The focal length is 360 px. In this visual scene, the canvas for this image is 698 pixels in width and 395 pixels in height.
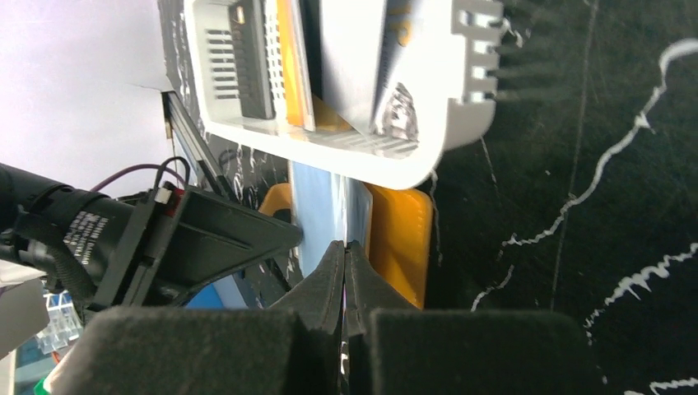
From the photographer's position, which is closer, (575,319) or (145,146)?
(575,319)

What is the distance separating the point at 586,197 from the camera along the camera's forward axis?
0.348 ft

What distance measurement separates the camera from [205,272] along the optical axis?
8.80 inches

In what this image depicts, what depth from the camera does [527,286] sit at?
0.422 feet

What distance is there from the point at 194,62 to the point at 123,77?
1.393ft

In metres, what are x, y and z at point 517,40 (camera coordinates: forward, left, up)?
(0.113, -0.054, 0.051)

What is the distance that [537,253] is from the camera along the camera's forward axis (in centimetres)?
12.3

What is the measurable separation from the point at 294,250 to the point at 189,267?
98mm

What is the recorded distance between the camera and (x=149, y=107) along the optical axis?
667 millimetres

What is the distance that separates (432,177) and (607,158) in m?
0.067

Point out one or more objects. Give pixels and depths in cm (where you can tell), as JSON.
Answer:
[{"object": "white basket", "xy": [329, 140]}, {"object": "orange card", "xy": [292, 65]}, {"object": "whitish card", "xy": [354, 58], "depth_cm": 14.7}, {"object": "card holder", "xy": [399, 239], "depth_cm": 16.9}]

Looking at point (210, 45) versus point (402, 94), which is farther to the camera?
point (210, 45)

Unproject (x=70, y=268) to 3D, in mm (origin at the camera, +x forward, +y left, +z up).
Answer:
(209, 166, -40)

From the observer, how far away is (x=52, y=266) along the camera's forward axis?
0.214m

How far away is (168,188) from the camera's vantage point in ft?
0.759

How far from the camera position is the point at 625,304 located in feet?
0.338

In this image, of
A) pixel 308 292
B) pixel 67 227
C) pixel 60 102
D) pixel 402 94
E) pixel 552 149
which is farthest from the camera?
pixel 60 102

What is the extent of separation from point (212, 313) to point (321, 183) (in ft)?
0.599
